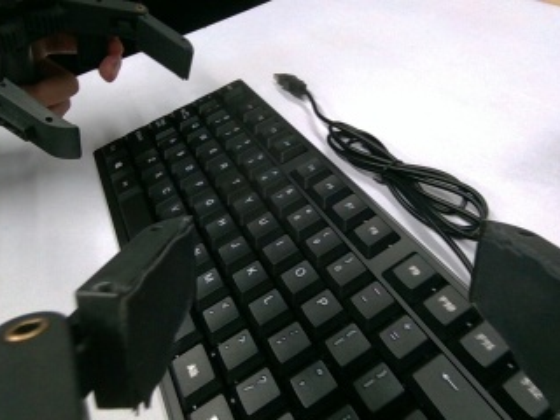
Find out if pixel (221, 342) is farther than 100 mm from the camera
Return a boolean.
true

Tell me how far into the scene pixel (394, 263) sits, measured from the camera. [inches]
6.6 in

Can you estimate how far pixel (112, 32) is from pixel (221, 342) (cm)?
20.0 cm

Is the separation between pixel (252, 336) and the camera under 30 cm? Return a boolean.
true

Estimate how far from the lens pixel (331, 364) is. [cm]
14.7 cm

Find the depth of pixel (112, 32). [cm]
24.0 cm

